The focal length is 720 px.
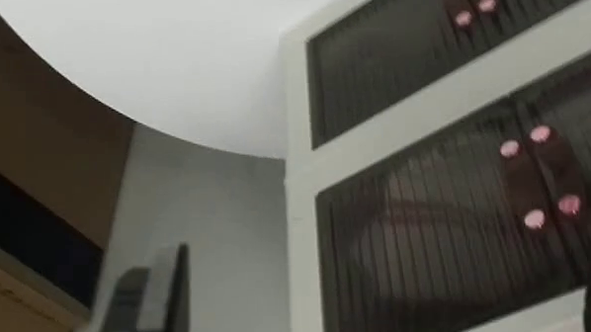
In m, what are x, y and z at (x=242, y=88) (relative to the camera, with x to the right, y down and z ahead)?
(-0.073, -0.105, 0.986)

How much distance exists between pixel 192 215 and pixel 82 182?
301 mm

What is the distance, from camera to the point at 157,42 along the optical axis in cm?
93.7

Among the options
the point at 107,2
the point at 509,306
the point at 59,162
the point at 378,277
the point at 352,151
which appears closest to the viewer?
the point at 509,306

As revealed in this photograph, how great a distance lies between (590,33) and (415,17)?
20.5 centimetres

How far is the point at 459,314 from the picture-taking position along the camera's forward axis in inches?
20.19

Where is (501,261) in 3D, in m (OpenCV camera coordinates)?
(0.144, 0.067, 0.517)

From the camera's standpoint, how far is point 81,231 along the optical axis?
145.0cm

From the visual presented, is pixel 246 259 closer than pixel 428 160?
No

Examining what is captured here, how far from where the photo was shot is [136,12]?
2.970 ft

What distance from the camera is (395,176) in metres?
0.633

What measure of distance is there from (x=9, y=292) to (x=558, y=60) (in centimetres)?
107.8

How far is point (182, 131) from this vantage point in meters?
1.041

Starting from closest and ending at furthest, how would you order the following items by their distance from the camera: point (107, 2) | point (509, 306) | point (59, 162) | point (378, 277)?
1. point (509, 306)
2. point (378, 277)
3. point (107, 2)
4. point (59, 162)

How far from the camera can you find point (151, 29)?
92.1cm

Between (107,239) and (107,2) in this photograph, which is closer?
(107,2)

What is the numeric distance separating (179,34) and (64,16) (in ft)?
0.478

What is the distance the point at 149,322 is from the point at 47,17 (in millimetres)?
867

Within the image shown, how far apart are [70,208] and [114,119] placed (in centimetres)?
29.6

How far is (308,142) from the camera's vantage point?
0.742 meters

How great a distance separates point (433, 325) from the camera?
0.520 meters

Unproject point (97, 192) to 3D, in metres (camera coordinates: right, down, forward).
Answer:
(-0.426, 0.056, 1.532)
